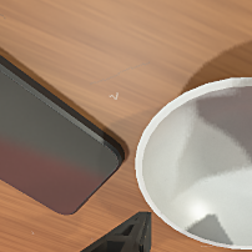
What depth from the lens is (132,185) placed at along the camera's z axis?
0.155 m

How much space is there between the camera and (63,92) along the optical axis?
13.7 centimetres

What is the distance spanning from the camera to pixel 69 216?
19.1cm

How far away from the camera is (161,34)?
10.6 centimetres

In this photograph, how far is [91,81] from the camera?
0.129 m

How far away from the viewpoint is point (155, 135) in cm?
10.5

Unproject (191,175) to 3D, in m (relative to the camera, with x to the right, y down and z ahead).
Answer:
(0.035, 0.026, 0.129)

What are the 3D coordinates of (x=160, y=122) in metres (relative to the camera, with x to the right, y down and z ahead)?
(0.014, -0.001, 0.097)

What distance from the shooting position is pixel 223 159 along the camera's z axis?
0.392 feet

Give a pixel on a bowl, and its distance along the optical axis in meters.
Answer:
[249, 161], 0.115 meters

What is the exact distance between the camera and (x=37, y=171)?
0.162m
